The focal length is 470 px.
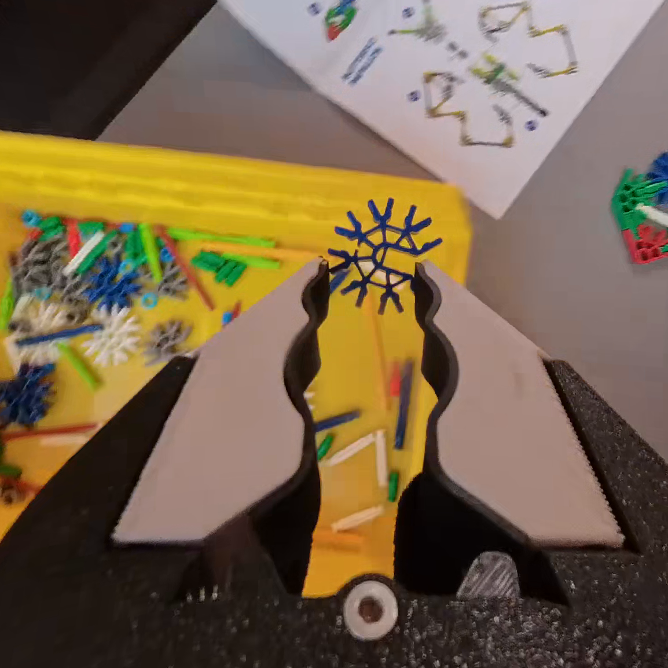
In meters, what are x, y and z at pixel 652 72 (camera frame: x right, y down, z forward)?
(0.202, -0.166, 0.268)

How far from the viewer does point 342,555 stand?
0.29 meters

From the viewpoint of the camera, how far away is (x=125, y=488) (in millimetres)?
74

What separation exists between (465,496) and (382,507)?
0.774ft

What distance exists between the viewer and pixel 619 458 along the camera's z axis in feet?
0.23

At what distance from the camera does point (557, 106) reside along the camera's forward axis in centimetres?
27.7

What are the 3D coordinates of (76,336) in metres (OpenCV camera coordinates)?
(-0.158, 0.000, 0.310)

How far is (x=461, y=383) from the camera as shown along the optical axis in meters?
0.09

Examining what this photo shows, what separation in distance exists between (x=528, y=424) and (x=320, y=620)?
46 mm

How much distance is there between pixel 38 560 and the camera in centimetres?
6.6

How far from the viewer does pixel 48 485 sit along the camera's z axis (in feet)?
0.25

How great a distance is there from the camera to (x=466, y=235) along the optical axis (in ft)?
0.77

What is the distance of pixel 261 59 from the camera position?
11.96 inches

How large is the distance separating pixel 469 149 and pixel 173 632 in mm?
295

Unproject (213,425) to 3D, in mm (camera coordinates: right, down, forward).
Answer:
(-20, 15, 83)
